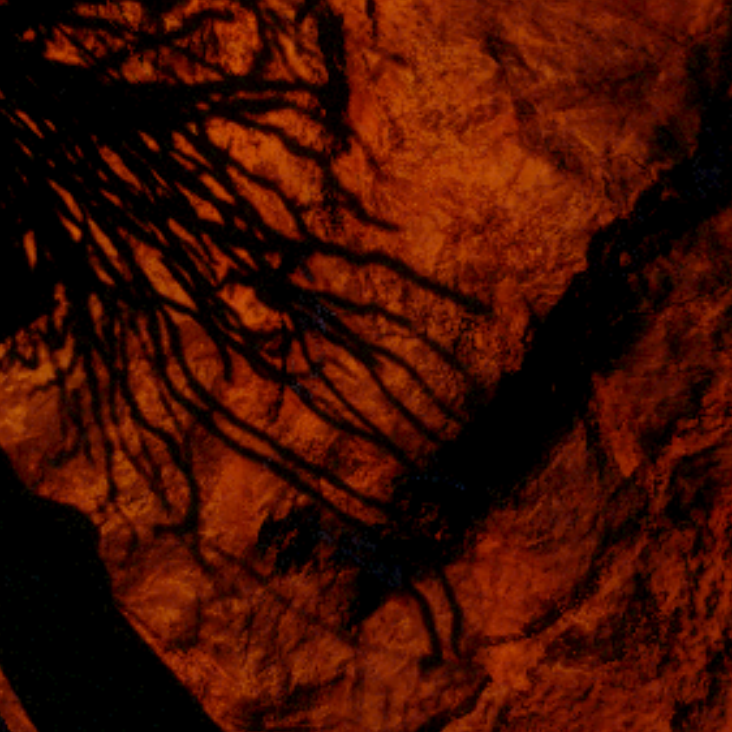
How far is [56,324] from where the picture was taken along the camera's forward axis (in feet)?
5.60

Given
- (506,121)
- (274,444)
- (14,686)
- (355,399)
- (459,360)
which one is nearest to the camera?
(506,121)

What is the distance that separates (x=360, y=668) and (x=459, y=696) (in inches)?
7.2

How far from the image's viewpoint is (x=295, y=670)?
66.9 inches

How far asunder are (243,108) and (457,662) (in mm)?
1064

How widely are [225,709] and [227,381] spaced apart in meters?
0.61

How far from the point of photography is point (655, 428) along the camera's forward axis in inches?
58.7

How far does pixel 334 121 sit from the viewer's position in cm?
140

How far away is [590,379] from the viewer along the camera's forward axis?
1487 mm

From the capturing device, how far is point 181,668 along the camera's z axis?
5.66 ft

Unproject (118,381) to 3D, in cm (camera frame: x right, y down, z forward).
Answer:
(-51, 2, 170)

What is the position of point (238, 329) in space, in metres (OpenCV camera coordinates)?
(-0.25, -0.08, 1.60)

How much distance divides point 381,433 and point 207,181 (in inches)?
21.8

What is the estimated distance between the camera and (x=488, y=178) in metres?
1.36

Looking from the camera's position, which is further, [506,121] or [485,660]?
[485,660]

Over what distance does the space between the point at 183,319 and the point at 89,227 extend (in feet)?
0.91

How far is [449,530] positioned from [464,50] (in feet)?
2.74

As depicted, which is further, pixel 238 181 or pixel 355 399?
pixel 355 399

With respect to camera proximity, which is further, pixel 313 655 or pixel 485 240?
pixel 313 655

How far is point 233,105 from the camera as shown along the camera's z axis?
54.8 inches

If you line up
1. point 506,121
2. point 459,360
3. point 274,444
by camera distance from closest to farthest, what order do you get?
point 506,121, point 459,360, point 274,444

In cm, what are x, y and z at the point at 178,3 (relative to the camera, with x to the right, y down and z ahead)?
(-33, -63, 134)

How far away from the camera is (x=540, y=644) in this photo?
158 centimetres
